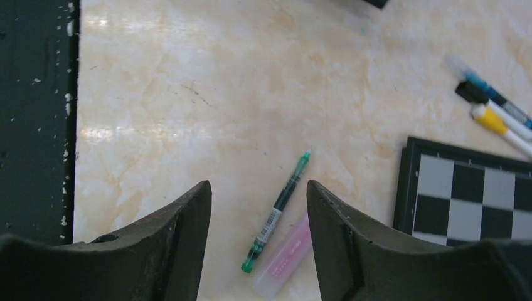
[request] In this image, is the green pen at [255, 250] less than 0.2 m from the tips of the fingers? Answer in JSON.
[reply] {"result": true}
